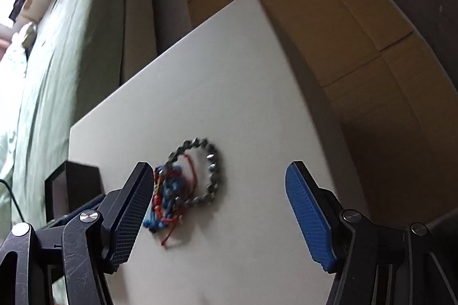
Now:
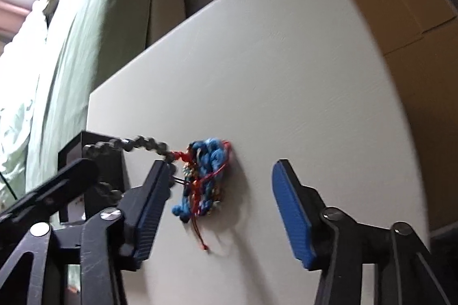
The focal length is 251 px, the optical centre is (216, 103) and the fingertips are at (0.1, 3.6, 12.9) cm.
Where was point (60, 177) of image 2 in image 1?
[47, 204]
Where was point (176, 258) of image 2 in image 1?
[152, 265]
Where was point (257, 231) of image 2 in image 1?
[233, 239]
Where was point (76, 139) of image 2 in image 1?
[60, 168]
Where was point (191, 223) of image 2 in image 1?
[159, 233]
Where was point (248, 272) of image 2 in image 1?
[225, 276]
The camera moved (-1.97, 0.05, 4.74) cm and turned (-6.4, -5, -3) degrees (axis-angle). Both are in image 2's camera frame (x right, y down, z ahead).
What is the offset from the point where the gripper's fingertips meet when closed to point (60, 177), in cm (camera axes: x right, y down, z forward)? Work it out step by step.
Match in image 1: (47, 204)
Lens distortion: too large to triangulate
Estimated depth: about 12.5 cm
Right of the camera: about -9.4 cm
Down from the camera: about 4.5 cm
From the fingertips = (right, down, depth) - fingertips = (-9.4, 4.5, 12.5) - (0.1, 3.6, 12.9) = (-9.5, 0.9, -0.4) cm
Between the fingers? no
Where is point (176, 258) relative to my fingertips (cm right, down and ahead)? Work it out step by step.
Match in image 1: (152, 265)
Lens distortion: too large to triangulate
Estimated depth: about 20.6 cm
Right of the camera: about -3.8 cm
Down from the camera: about 15.0 cm
From the fingertips = (right, down, depth) - fingertips = (-3.8, 15.0, 20.6) - (0.1, 3.6, 12.9) = (-3.9, 11.4, 7.7) cm
Between the fingers? no
